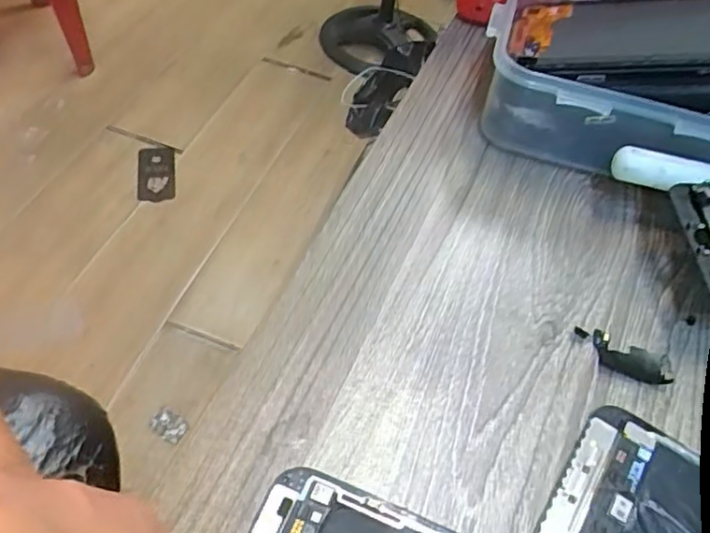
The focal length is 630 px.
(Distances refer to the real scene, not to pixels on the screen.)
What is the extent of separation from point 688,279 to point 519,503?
13.6 centimetres

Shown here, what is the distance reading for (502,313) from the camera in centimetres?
26.1

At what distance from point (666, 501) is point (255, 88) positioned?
4.563ft

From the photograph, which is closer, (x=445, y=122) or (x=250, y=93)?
(x=445, y=122)

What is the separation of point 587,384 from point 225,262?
3.138ft

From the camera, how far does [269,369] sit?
0.233 meters

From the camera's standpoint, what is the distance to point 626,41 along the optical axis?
0.916ft

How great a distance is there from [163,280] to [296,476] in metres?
1.042

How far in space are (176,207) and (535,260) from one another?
1055 mm

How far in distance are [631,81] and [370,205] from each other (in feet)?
0.407

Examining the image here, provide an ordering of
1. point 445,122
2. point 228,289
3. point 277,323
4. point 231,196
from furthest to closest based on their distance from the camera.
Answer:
1. point 231,196
2. point 228,289
3. point 445,122
4. point 277,323

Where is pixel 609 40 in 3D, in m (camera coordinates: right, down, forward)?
(0.115, -0.102, 0.285)

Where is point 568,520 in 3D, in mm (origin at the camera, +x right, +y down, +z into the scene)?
(70, 83, 207)

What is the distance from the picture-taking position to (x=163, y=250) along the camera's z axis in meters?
1.209

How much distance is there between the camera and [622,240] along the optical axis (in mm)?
292

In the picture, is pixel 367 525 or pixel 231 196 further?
pixel 231 196

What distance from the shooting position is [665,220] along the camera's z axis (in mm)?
299

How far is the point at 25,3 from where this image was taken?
158.9 centimetres

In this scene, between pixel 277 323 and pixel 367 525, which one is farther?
pixel 277 323

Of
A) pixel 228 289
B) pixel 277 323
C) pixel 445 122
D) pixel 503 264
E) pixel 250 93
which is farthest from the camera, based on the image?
pixel 250 93

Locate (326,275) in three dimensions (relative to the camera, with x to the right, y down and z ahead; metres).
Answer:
(-0.012, 0.004, 0.262)

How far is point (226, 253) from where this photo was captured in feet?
3.791

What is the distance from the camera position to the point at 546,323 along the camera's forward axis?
0.258 metres
